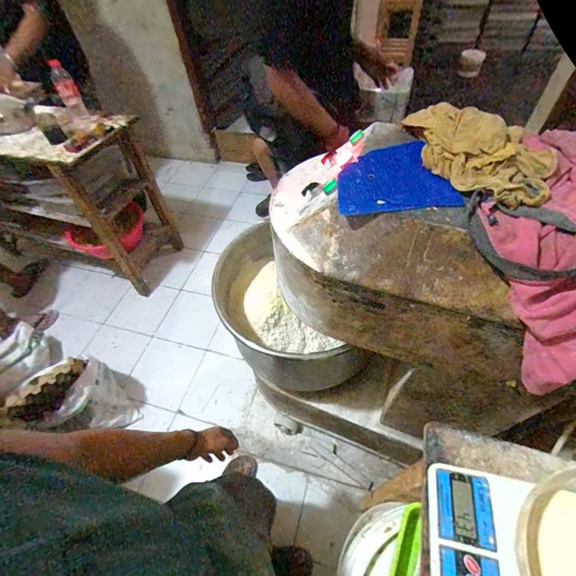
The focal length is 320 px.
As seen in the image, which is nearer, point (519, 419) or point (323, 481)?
point (519, 419)

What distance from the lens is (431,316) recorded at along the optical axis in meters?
0.50

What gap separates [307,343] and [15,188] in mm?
1580

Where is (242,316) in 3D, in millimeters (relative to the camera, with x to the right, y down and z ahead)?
(-142, 88, 985)

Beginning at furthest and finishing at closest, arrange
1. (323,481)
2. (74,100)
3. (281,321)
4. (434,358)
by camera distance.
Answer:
1. (74,100)
2. (323,481)
3. (281,321)
4. (434,358)

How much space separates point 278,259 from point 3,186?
1.65m

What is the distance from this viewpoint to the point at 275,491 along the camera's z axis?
114.2cm

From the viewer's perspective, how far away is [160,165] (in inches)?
99.99

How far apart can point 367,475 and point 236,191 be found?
2.10 meters

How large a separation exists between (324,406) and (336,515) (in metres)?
0.40

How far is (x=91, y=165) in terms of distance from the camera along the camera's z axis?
133.1cm

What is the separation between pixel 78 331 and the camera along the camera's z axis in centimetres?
169.2

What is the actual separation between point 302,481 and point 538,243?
109.7 cm

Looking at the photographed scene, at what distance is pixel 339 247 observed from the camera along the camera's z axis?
1.643ft

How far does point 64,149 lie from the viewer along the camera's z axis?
4.063 ft

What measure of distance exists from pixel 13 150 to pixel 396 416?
180.6 centimetres

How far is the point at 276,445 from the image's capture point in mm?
1217

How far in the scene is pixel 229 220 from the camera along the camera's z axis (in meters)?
2.05

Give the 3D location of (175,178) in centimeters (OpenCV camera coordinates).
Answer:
(-91.0, -88.7, 254.9)

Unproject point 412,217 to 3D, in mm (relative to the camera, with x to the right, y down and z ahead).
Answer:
(182, -103, 462)

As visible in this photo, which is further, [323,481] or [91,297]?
[91,297]

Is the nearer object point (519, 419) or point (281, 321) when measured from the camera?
point (519, 419)

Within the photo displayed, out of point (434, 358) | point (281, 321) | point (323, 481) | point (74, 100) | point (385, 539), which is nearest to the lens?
point (385, 539)
